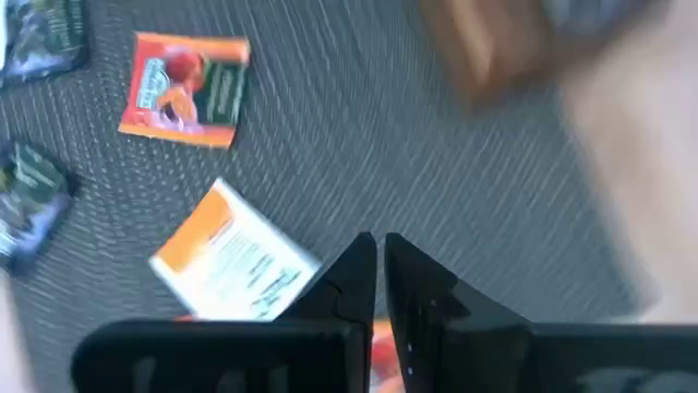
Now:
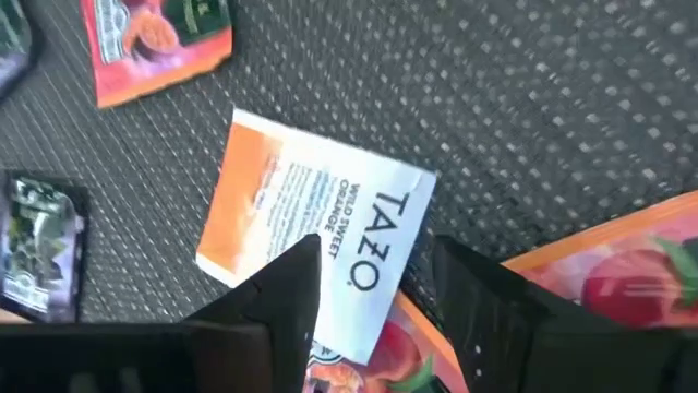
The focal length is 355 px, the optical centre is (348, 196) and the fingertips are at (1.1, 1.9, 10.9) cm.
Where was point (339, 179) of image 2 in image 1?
[264, 252]
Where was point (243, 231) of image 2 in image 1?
[195, 256]
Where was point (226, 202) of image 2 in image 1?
[188, 232]
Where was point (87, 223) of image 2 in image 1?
[73, 202]
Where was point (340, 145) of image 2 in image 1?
[272, 231]
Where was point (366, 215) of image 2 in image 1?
[273, 276]
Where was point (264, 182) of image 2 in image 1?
[219, 233]
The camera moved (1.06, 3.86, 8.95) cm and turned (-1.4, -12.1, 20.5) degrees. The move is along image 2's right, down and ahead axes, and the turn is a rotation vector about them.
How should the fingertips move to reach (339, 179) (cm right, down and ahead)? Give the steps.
Same point in image 1: (264, 252)
Lens distortion: small
Corrected for the turn = (264, 252) rotated by (1.4, 12.1, -20.5) degrees = (362, 254)
Shift in y = 254 - 179 = 75 px
Pixels from centre = 254 - 196 = 58 px
Depth = (focal length * move down - pixels from centre * move ahead) / shift = (355 * 3.86 - 58 * 8.95) / 75 = (1370.3 - 519.1) / 75 = 851.2 / 75 = 11.3 cm
Right of the camera = (x - centre x) * depth / focal length = (339 - 348) * 11.3 / 355 = -0.3 cm
Down from the camera = (y - centre y) * depth / focal length = (179 - 196) * 11.3 / 355 = -0.5 cm
Offset = (right, down, depth) - fingertips = (-0.3, -0.5, 11.3) - (1.1, 1.9, 10.9) = (-1.4, -2.4, 0.4) cm
Is that point where the fingertips would close? no
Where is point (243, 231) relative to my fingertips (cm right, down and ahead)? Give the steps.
Same point in image 1: (195, 256)
Lens distortion: small
Corrected for the turn = (195, 256) rotated by (1.4, 12.1, -20.5) degrees = (303, 278)
Shift in x = 303 - 243 = 60 px
Pixels from centre = 303 - 348 = -45 px
Depth = (focal length * move right - pixels from centre * move ahead) / shift = (355 * 1.06 - (-45) * 8.95) / 60 = (376.3 - (-402.75)) / 60 = 779.05 / 60 = 13.0 cm
Right of the camera = (x - centre x) * depth / focal length = (243 - 348) * 13.0 / 355 = -3.8 cm
Down from the camera = (y - centre y) * depth / focal length = (231 - 196) * 13.0 / 355 = 1.3 cm
Offset = (right, down, depth) - fingertips = (-3.8, 1.3, 13.0) - (1.1, 1.9, 10.9) = (-4.9, -0.6, 2.1) cm
Is that point where the fingertips would close? no
